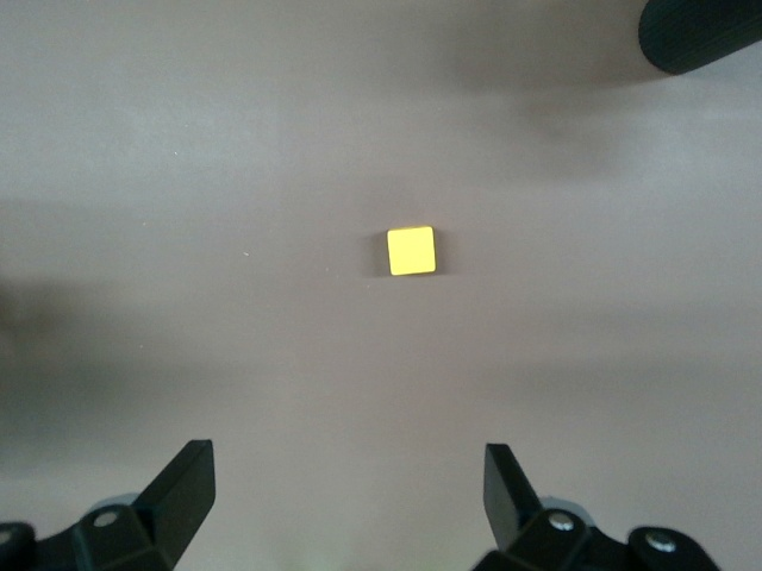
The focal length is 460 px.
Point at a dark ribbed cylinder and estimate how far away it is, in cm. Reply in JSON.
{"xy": [684, 35], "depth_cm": 43.2}
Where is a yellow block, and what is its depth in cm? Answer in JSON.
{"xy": [411, 244], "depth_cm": 50.8}
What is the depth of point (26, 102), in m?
0.54
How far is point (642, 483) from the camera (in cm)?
60.2
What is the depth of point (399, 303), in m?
0.57
